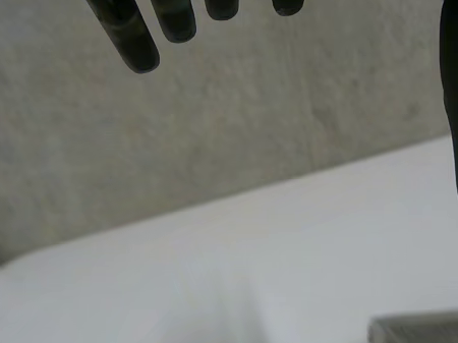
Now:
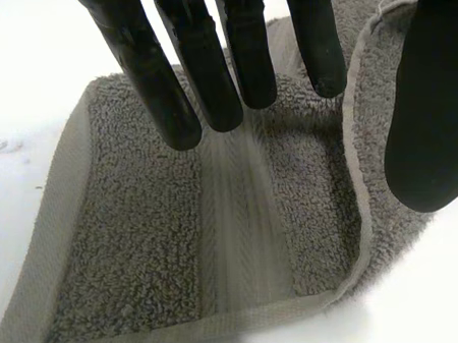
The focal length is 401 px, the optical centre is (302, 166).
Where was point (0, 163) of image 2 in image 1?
out of view
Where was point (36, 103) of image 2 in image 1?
out of view
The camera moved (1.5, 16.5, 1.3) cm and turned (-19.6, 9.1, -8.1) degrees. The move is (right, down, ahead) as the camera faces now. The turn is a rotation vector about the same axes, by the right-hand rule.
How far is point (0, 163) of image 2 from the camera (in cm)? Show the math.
In image 1: out of view, so can't triangulate
Depth by eye ≈ 20.8 cm
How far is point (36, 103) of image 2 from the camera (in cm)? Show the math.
In image 1: out of view, so can't triangulate
Depth by eye ≈ 25.5 cm
